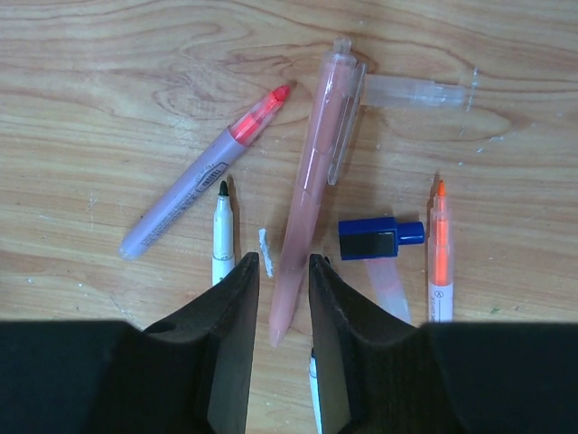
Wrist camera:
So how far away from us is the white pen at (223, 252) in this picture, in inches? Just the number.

6.0

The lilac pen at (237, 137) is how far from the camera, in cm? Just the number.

12.6

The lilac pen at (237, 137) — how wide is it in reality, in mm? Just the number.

10

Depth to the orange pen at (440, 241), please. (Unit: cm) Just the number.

13.7

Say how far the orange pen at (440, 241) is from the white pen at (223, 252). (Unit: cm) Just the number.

8.9

